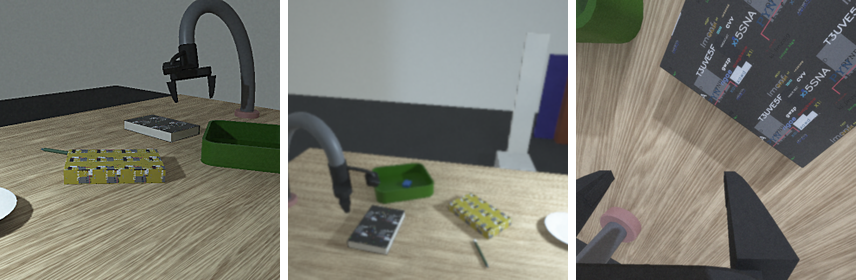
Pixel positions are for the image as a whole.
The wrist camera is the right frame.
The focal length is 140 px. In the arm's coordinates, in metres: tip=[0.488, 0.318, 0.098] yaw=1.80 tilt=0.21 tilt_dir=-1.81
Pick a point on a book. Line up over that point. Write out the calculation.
Book: at (789, 65)
Where the gripper would land: (696, 139)
Offset right in the picture ≈ 0.098 m
Offset up in the picture ≈ 0.091 m
Picture right, in the arm's axes = (cos(yaw), sin(yaw)) = (cos(1.80), sin(1.80)) = (-0.227, 0.974)
Picture up, in the arm's axes = (-sin(yaw), cos(yaw)) = (-0.974, -0.227)
Move = offset right × picture right + offset up × picture up = 0.098 × (-0.227, 0.974) + 0.091 × (-0.974, -0.227) = (-0.111, 0.075) m
New position = tip + move = (0.488, 0.318) + (-0.111, 0.075) = (0.377, 0.393) m
Distance to move = √((-0.111)² + 0.075²) = 0.134 m
Lined up already (within 0.02 m)? 0.134 ≥ 0.02, so no
